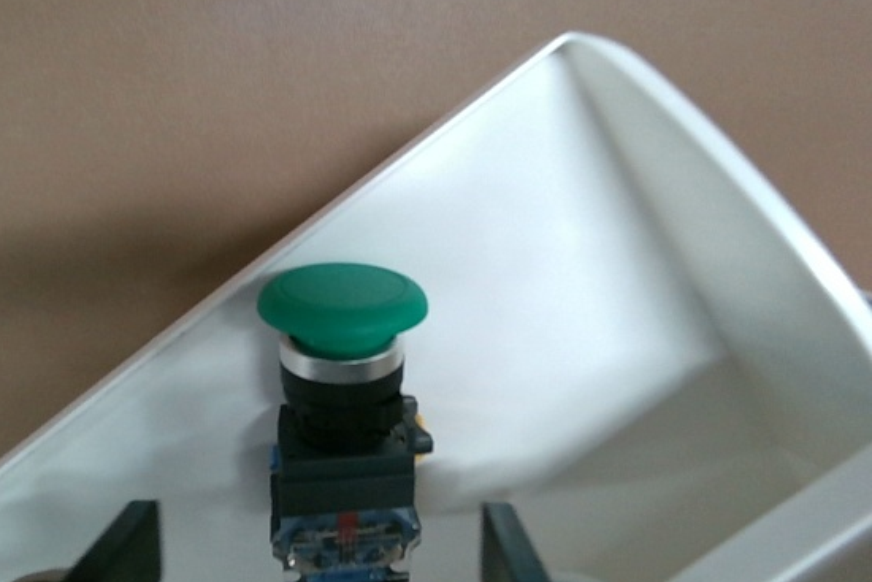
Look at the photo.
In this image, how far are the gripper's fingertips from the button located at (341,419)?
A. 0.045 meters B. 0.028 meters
B
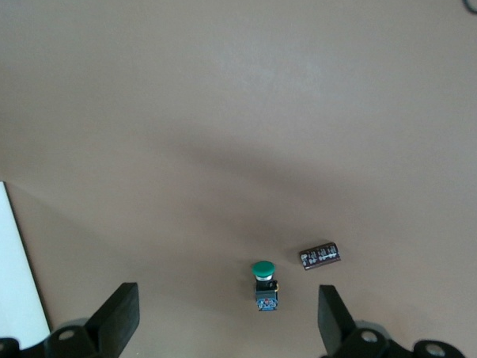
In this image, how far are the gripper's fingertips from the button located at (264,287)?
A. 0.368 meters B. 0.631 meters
A
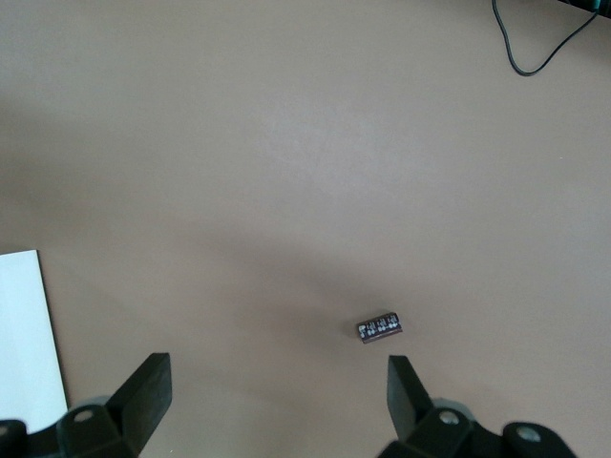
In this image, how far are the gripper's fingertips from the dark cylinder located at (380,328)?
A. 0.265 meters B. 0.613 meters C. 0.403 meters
C
